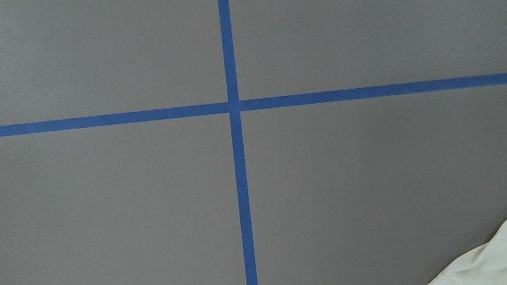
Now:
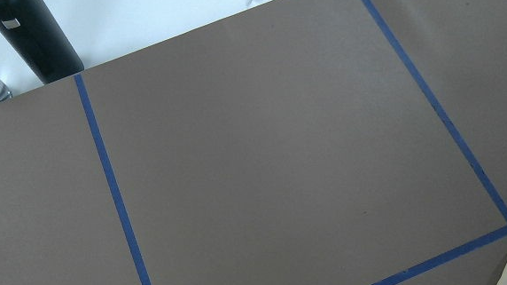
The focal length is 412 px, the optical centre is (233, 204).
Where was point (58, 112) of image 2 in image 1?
out of view
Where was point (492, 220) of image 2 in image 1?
out of view
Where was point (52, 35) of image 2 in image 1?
out of view
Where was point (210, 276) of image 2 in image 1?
[298, 14]
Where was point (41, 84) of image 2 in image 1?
out of view
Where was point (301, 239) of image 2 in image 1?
[415, 2]
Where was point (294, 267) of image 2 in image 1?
[397, 32]
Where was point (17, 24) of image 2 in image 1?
out of view
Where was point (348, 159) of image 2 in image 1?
out of view
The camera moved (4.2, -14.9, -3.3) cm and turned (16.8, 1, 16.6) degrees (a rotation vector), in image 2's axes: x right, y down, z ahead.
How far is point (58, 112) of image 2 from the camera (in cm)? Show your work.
Match in image 1: out of view, so can't triangulate
Depth ≈ 53.2 cm
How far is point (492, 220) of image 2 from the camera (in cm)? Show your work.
Match in image 1: out of view, so can't triangulate
Depth ≈ 46.0 cm
